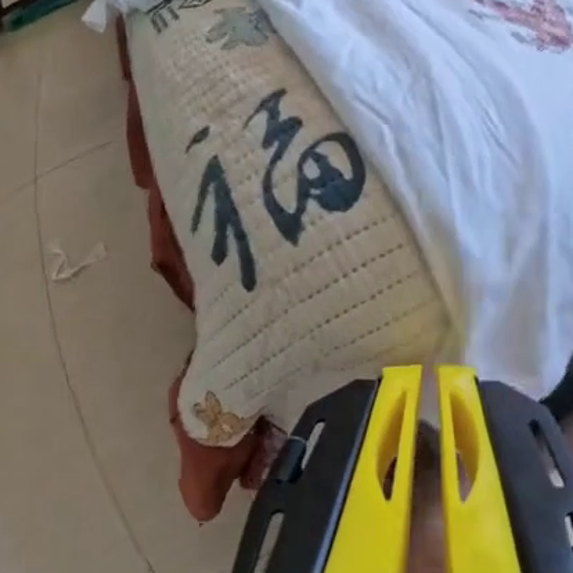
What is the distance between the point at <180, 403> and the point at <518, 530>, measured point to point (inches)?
9.1 inches

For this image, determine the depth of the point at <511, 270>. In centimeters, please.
16.9 centimeters

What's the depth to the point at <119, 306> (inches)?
28.2 inches

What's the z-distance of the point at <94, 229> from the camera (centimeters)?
78.8 centimeters

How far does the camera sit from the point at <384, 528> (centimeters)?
6.3 centimeters

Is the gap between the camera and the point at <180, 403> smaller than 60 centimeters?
Yep

